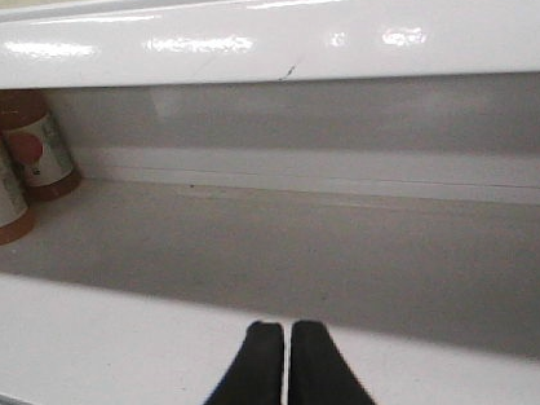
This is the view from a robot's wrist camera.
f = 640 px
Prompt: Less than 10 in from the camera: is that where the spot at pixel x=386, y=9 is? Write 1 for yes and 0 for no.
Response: 1

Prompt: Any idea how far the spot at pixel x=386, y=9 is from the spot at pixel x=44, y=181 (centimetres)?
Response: Around 68.7 cm

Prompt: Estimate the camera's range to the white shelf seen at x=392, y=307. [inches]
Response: Around 20.7 in

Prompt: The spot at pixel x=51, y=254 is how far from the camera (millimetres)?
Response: Around 717 mm

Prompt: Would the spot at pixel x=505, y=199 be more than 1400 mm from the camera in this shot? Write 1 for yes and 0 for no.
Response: 0

